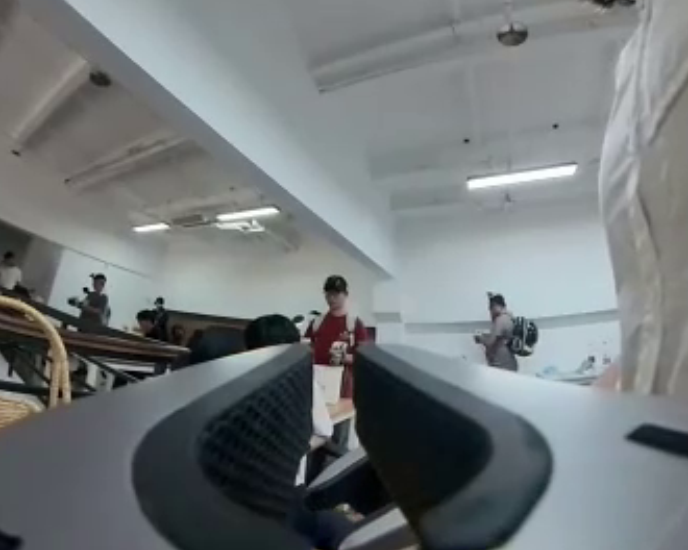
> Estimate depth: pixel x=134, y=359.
Approximately 120 centimeters.
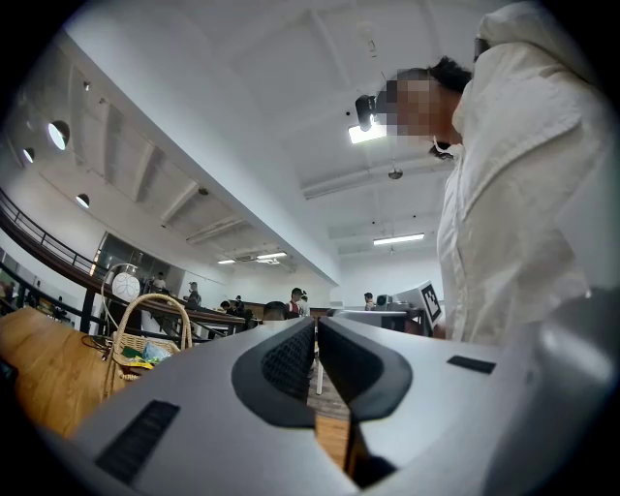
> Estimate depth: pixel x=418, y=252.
Approximately 390 centimeters.
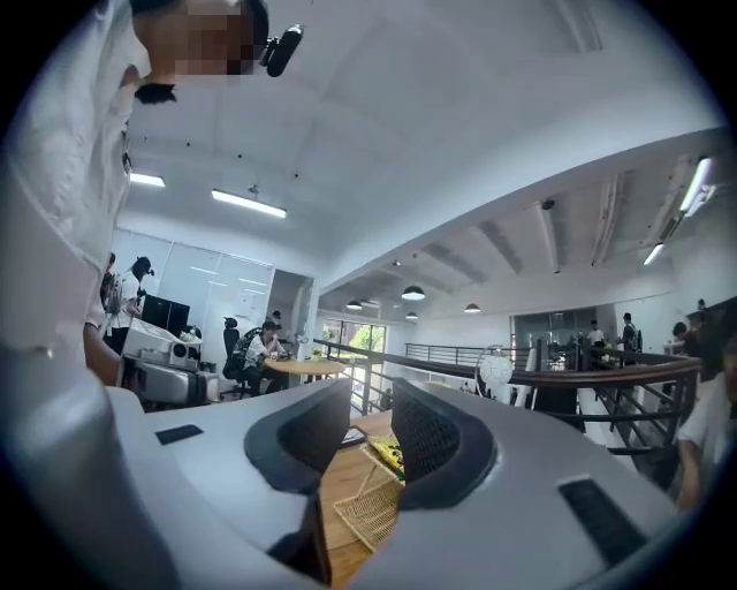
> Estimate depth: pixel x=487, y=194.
Approximately 107 centimeters.
